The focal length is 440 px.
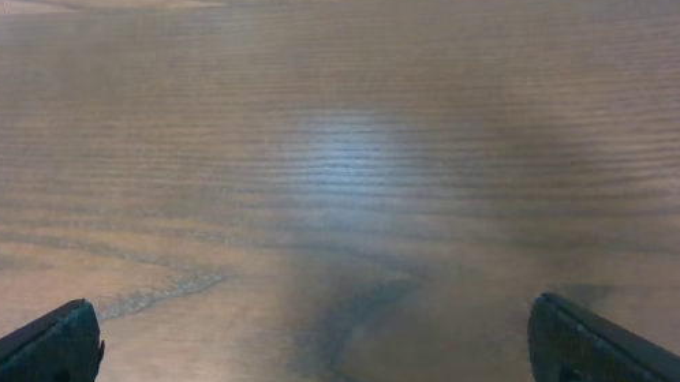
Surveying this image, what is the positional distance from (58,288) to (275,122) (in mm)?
130

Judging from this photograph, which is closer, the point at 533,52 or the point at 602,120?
the point at 602,120

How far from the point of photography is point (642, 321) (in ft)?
0.597

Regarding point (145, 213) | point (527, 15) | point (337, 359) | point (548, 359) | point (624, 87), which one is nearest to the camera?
point (548, 359)

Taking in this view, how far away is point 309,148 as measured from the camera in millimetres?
223

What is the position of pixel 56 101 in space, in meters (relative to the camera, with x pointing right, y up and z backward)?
(-0.166, 0.052, -0.244)

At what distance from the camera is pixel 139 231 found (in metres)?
0.205

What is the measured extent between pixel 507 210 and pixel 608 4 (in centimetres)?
15.5

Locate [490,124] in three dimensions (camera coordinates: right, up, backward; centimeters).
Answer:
(7.5, 3.3, -22.7)

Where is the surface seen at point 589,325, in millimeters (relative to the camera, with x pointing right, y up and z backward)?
(43, -23, -81)

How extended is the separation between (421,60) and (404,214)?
96mm

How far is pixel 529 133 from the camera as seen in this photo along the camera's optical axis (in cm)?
22.4

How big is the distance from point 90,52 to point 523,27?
0.261 meters

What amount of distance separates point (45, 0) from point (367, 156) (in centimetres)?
25.7

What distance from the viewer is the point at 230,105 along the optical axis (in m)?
0.238

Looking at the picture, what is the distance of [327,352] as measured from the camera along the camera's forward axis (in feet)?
0.585

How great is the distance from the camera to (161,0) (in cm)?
28.1

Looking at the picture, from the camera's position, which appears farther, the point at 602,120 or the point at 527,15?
the point at 527,15

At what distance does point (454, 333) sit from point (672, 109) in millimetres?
160

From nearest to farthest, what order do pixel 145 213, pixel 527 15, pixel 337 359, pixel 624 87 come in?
pixel 337 359
pixel 145 213
pixel 624 87
pixel 527 15

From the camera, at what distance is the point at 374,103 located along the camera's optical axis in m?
0.236

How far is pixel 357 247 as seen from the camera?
198 millimetres

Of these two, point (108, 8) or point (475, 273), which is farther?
point (108, 8)
